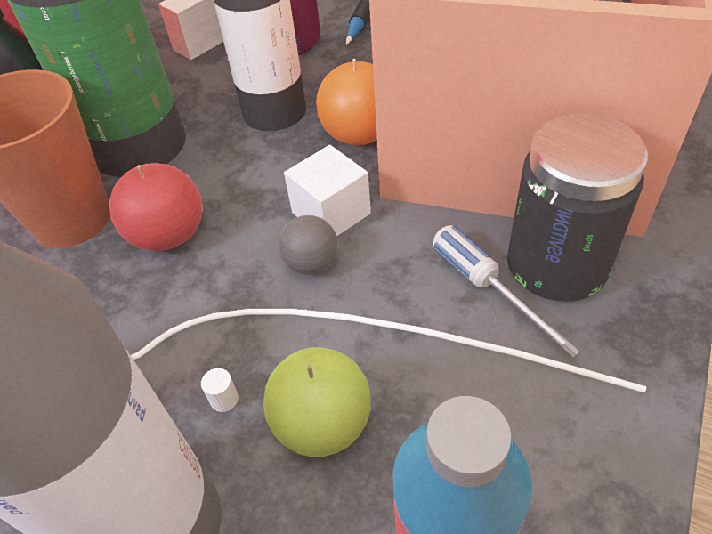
Question: depth of the box at pixel [191, 26]
Answer: 64.1 centimeters

Question: Judging from the image, how far is the spot at [343, 82] from the bottle at pixel [461, 473]?
Answer: 36.7 centimeters

Question: Which lies at the greater depth: the screwdriver at pixel [487, 276] or the bottle at pixel [461, 473]?
Answer: the screwdriver

Question: quick check: the spot at [402, 76] or the spot at [153, 60] closer to cam?
Answer: the spot at [402, 76]

Question: Is it the spot at [277, 115] or the spot at [627, 87] that's farther from the camera?
Answer: the spot at [277, 115]

Question: distance from camera to the cube at pixel [329, 189]?
Answer: 46.0 centimeters

